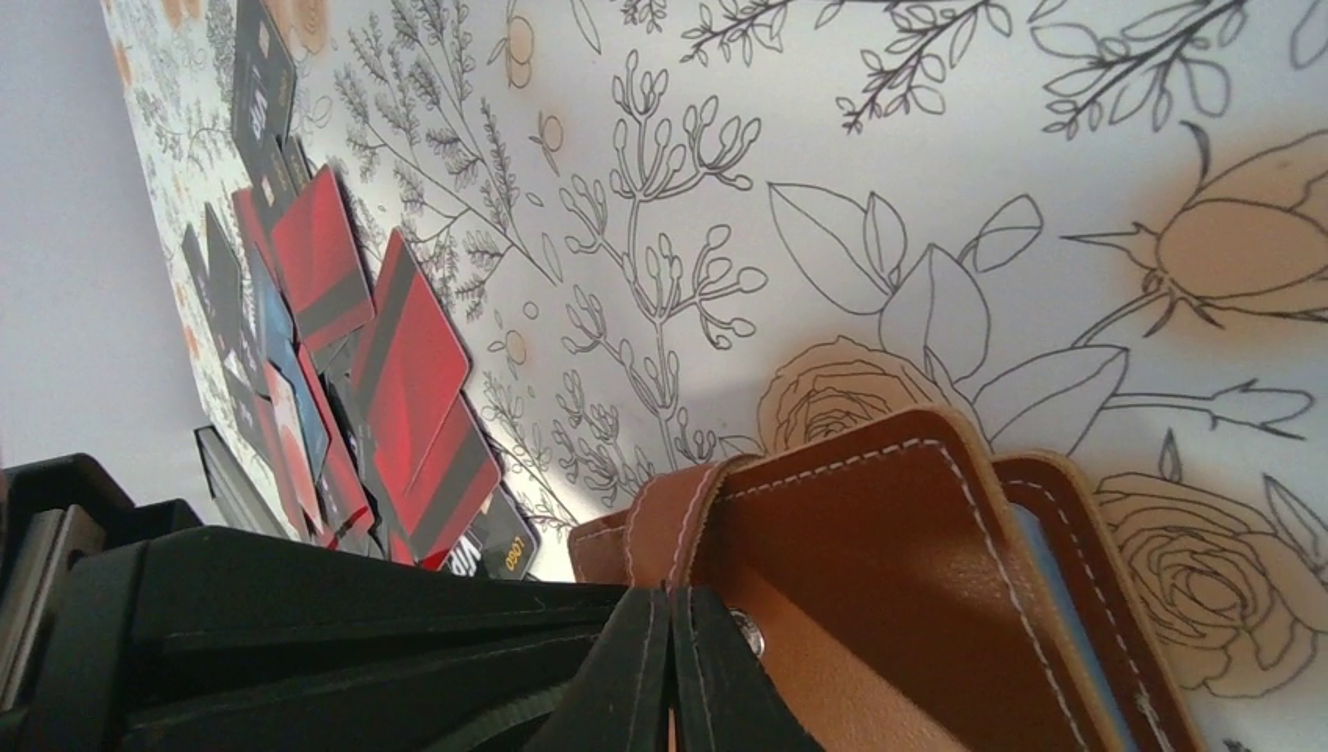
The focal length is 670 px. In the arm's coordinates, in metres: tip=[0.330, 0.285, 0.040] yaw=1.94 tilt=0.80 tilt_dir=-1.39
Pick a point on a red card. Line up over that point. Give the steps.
Red card: at (320, 273)
Going straight down, the gripper lands at: (737, 585)
Error right in the image ≈ -0.217 m
Error up in the image ≈ 0.026 m
Image right, in the arm's axes = (cos(yaw), sin(yaw)) = (cos(1.94), sin(1.94)) = (-0.361, 0.933)
Image up, in the arm's axes = (-sin(yaw), cos(yaw)) = (-0.933, -0.361)
Move = error right * image right + error up * image up = -0.217 * (-0.361, 0.933) + 0.026 * (-0.933, -0.361) = (0.054, -0.212) m
Goal = tip + move = (0.330, 0.285) + (0.054, -0.212) = (0.384, 0.073) m
Length of the move = sqrt(0.054^2 + (-0.212)^2) = 0.219 m
Already lined up (within 0.02 m)? 0.219 >= 0.02, so no
